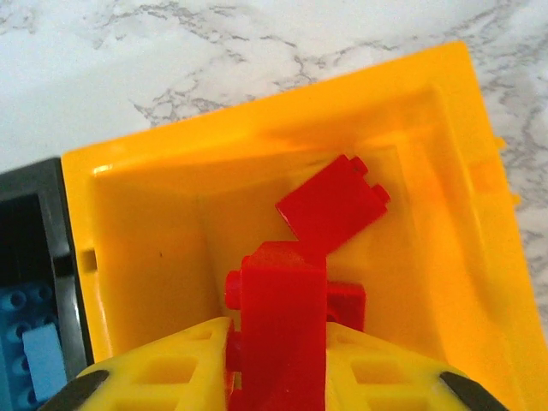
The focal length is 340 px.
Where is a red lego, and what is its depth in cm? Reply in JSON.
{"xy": [336, 205], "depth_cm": 14.6}
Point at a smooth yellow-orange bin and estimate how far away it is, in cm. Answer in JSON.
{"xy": [172, 201], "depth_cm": 14.4}
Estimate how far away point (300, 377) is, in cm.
7.7
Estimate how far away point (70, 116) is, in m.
0.198
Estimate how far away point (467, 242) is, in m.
0.090
